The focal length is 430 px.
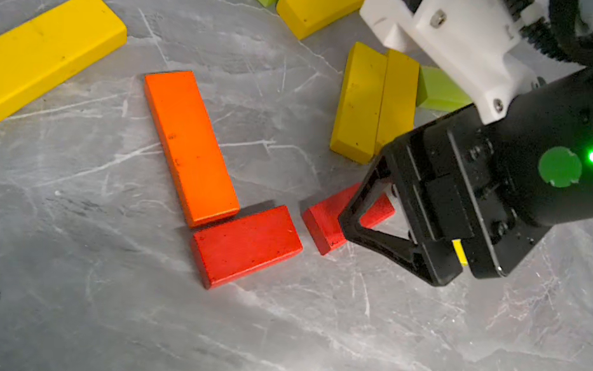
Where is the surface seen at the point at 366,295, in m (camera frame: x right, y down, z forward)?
(0.047, 0.069, 0.277)

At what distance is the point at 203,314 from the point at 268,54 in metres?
0.18

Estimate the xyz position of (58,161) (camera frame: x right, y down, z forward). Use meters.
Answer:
(-0.128, -0.011, 0.243)

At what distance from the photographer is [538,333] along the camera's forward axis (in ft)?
1.05

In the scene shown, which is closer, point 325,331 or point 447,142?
point 447,142

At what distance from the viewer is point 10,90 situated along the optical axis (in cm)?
23.4

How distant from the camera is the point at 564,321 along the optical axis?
1.101 ft

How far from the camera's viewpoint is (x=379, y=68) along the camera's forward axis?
0.34 m

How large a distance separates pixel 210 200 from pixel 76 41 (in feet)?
0.37

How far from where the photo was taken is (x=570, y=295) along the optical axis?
34.9 cm

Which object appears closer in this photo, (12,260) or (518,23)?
(518,23)

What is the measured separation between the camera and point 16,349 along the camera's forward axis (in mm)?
204

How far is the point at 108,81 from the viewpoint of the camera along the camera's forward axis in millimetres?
271

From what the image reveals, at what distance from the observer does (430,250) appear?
0.610ft

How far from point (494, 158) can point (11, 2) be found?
279mm

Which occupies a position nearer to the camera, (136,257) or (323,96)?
(136,257)

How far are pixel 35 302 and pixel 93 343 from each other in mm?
32
